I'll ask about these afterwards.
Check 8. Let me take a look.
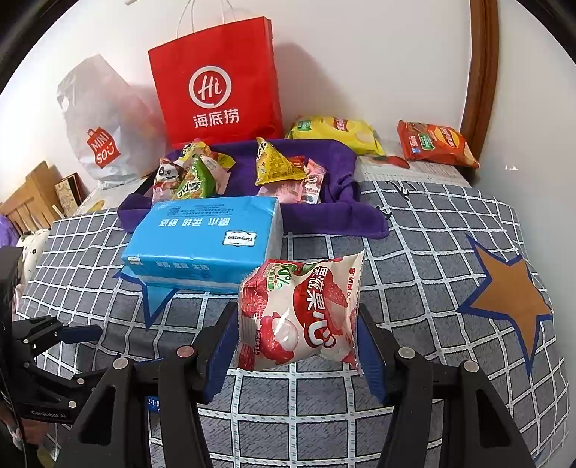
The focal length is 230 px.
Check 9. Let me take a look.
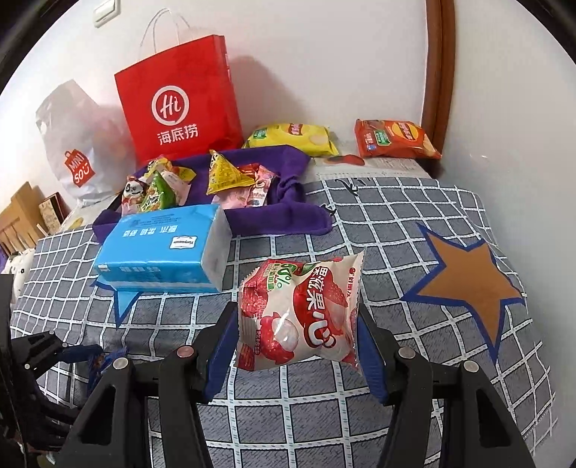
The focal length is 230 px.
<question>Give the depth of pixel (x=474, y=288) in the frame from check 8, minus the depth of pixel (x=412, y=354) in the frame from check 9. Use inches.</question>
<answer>5 inches</answer>
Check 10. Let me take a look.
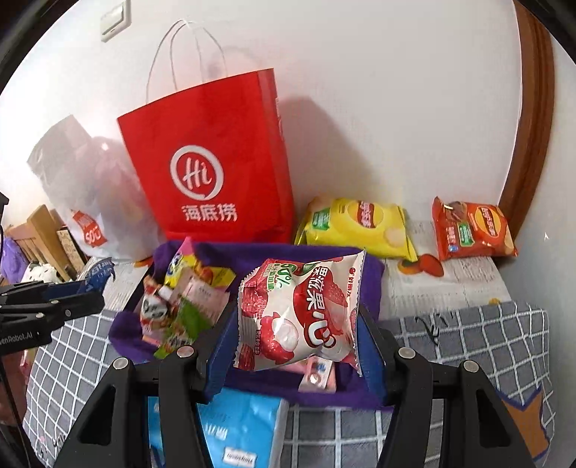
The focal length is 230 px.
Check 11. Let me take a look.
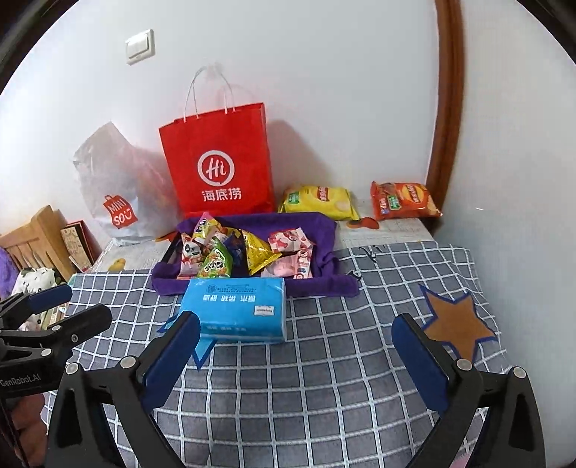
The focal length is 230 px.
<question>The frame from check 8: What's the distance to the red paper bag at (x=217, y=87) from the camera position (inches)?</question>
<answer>~13 inches</answer>
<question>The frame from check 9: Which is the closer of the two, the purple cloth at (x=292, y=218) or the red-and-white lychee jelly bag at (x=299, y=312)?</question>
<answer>The red-and-white lychee jelly bag</answer>
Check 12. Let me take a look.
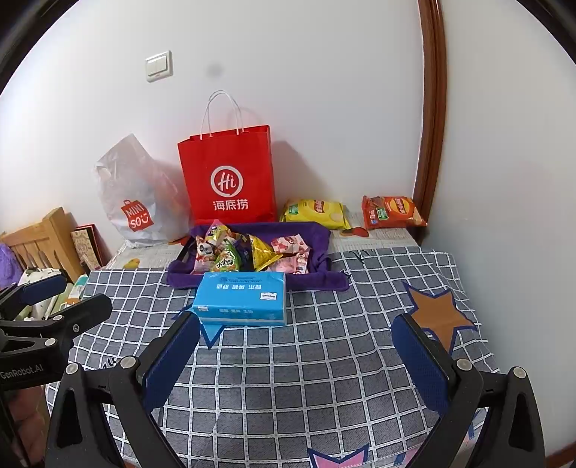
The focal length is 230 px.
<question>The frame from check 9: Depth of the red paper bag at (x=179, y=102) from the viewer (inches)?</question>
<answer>~14 inches</answer>
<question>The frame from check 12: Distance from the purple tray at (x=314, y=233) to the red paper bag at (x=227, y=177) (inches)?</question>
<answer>~10 inches</answer>
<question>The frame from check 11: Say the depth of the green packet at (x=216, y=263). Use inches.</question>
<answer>~15 inches</answer>
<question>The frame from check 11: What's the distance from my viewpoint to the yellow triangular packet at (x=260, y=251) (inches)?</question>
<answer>~16 inches</answer>
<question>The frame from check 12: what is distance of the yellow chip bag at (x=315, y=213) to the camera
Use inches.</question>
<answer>~25 inches</answer>
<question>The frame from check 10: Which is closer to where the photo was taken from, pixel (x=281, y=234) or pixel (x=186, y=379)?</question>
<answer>Pixel (x=186, y=379)</answer>
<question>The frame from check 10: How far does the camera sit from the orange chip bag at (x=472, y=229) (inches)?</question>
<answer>~12 inches</answer>
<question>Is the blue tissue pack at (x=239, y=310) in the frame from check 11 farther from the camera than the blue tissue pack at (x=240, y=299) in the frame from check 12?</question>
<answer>No</answer>
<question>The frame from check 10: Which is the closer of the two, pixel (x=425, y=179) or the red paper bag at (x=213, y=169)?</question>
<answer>The red paper bag at (x=213, y=169)</answer>
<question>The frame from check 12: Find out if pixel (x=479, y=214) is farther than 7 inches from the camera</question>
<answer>Yes</answer>
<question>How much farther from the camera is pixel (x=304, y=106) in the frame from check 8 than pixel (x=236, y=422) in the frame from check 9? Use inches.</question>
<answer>13 inches</answer>
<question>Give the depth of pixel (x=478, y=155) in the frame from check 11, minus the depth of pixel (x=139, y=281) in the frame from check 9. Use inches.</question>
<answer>7 inches</answer>
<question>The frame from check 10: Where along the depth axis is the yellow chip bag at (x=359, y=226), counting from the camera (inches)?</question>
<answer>~13 inches</answer>
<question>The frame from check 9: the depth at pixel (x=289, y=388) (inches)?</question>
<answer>~6 inches</answer>
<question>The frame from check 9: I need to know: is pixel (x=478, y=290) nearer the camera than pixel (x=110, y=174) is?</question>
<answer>Yes</answer>
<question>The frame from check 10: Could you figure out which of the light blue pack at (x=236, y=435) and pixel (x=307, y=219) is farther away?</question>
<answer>Pixel (x=307, y=219)</answer>
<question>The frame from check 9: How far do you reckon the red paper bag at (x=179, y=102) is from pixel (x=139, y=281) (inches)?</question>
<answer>~13 inches</answer>
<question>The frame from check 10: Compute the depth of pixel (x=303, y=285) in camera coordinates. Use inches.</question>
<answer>~4 inches</answer>
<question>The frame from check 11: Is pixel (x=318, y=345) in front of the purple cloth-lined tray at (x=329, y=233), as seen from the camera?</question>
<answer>Yes</answer>
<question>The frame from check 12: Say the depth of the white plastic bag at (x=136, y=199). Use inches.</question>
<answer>~20 inches</answer>
